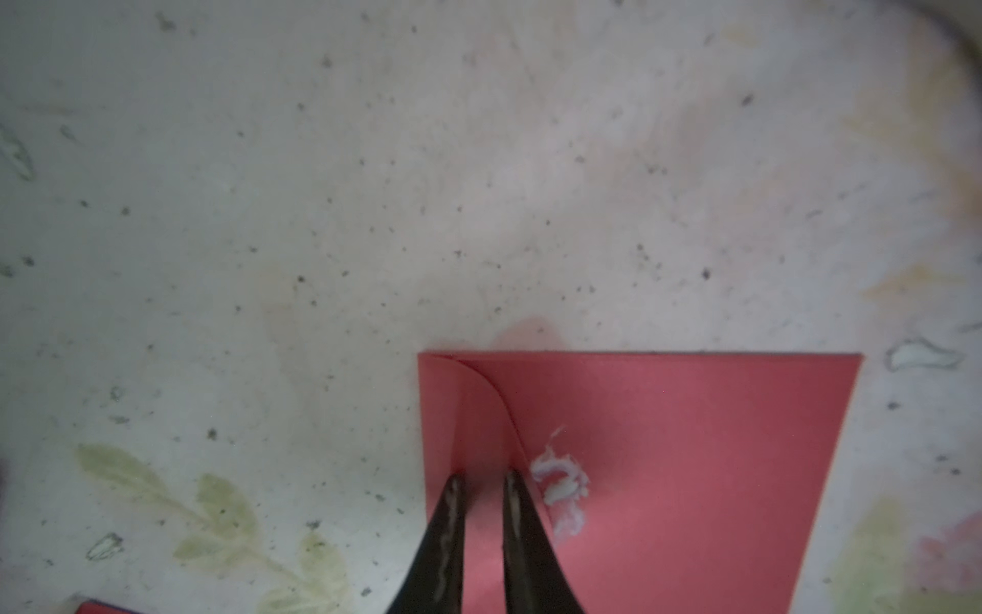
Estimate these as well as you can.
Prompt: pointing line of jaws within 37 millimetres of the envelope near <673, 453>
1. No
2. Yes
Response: 1. No

